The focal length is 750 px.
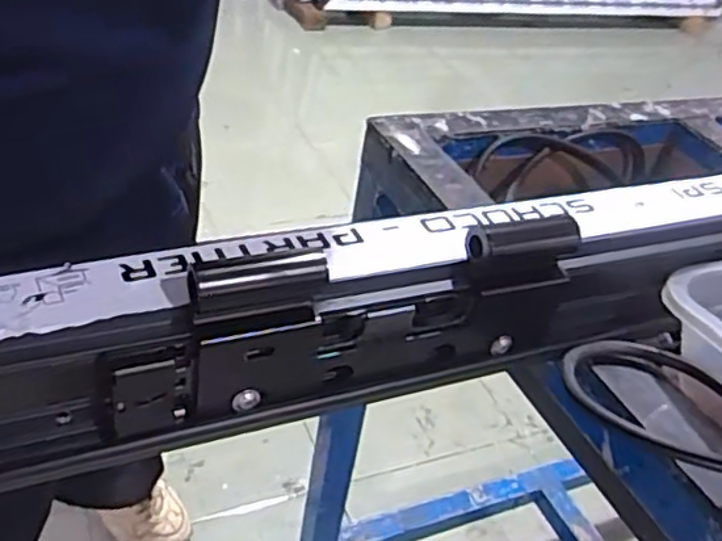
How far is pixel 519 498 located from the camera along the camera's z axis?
1.155 m

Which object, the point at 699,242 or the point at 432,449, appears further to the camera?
the point at 432,449

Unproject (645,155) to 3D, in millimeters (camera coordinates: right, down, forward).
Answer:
(283, -114, 750)

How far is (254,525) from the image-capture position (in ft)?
4.071

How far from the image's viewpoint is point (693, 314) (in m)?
0.421

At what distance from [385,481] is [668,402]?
1.036m

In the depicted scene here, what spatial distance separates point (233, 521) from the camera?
124.5 centimetres

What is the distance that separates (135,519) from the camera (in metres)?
1.143

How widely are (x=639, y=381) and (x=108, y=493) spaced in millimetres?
781

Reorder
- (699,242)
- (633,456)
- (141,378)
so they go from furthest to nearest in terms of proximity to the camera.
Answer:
(699,242) > (633,456) > (141,378)

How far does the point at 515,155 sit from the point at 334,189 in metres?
1.604

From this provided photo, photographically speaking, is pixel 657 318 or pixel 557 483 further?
pixel 557 483

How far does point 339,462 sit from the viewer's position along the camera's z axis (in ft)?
2.958

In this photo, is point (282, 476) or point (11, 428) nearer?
point (11, 428)

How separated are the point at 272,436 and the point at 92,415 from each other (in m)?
1.070

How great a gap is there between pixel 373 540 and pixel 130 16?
0.898 metres

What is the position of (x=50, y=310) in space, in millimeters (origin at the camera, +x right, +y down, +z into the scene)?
(-128, 17, 311)

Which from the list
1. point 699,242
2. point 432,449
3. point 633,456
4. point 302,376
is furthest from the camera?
point 432,449

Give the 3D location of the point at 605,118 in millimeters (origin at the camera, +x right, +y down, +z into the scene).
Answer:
(237, -147, 728)

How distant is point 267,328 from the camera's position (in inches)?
13.14

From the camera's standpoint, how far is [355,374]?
37.5 cm

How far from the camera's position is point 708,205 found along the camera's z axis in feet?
1.623

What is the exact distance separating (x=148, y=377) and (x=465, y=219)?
0.193 metres
